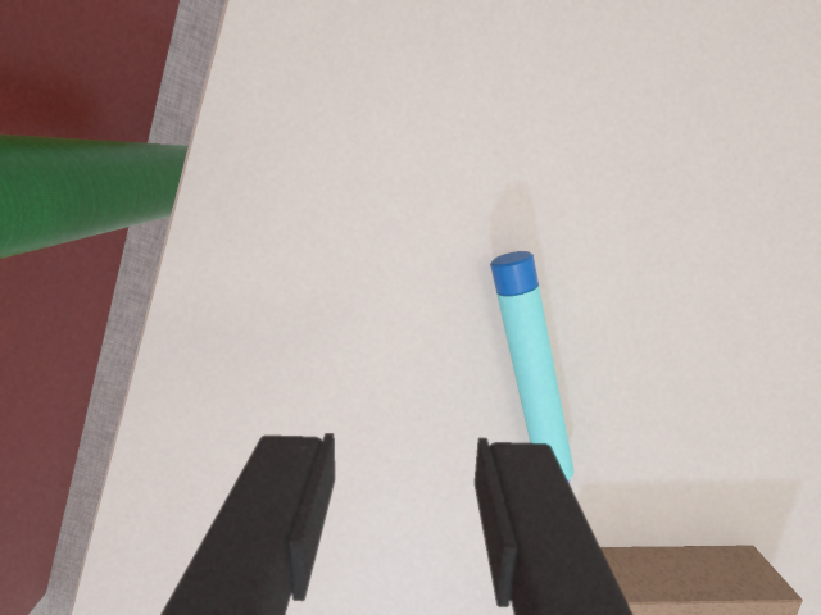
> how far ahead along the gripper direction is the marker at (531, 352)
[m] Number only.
0.099
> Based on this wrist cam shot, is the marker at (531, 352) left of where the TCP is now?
nope
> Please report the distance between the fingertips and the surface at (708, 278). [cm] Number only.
18.1
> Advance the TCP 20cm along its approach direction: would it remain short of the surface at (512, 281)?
nope
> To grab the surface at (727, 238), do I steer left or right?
right
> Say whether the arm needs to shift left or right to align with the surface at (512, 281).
right
